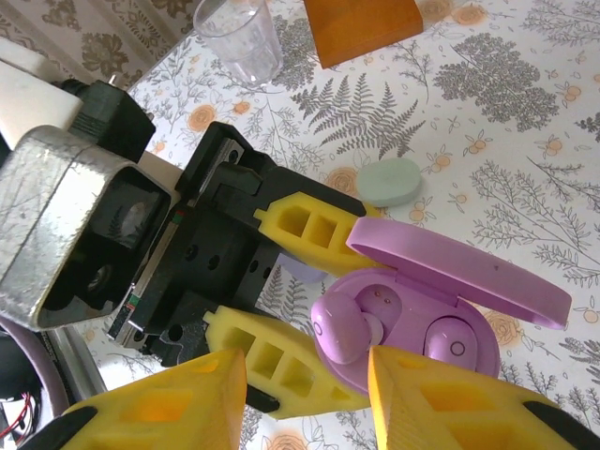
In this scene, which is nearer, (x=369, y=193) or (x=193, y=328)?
(x=193, y=328)

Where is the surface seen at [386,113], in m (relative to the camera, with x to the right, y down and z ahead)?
(0.089, -0.118, 0.389)

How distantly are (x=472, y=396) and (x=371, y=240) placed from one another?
0.040 m

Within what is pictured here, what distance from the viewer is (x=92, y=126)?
0.291 ft

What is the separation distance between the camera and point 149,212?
0.338ft

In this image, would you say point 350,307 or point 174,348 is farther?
point 174,348

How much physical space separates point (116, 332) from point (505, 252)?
0.296 m

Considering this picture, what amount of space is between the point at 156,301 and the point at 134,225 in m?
0.042

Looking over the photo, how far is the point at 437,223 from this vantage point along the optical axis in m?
0.333

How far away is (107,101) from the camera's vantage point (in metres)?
0.089

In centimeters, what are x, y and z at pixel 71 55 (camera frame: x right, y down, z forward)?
(-33.8, -24.7, 52.9)

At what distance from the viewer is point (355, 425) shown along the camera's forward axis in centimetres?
29.6

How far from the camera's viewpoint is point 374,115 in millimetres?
393

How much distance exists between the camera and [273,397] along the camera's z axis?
0.395 feet

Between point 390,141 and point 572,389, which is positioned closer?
point 572,389

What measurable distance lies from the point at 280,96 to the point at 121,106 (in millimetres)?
374

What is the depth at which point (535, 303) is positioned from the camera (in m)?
0.082
